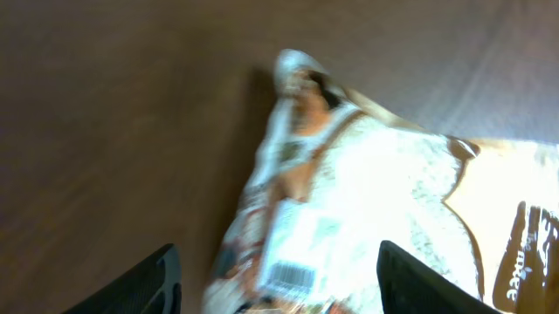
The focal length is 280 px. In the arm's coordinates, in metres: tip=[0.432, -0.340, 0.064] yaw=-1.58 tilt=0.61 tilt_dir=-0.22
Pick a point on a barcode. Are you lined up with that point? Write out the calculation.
Barcode: pixel (292, 277)
Where the gripper would land if lowered straight down: (264, 236)
Error right in the picture ≈ 0.014 m
Error up in the picture ≈ -0.022 m
Picture right, in the arm's axes = (cos(yaw), sin(yaw)) = (cos(-1.58), sin(-1.58)) = (-0.009, -1.000)
Picture up, in the arm's axes = (-sin(yaw), cos(yaw)) = (1.000, -0.009)
Move = error right × picture right + error up × picture up = 0.014 × (-0.009, -1.000) + (-0.022) × (1.000, -0.009) = (-0.022, -0.014) m
Target = tip + move = (0.432, -0.340) + (-0.022, -0.014) = (0.410, -0.354) m
Distance to move = √((-0.022)² + (-0.014)²) = 0.026 m
Lined up (within 0.02 m)? 0.026 ≥ 0.02, so no
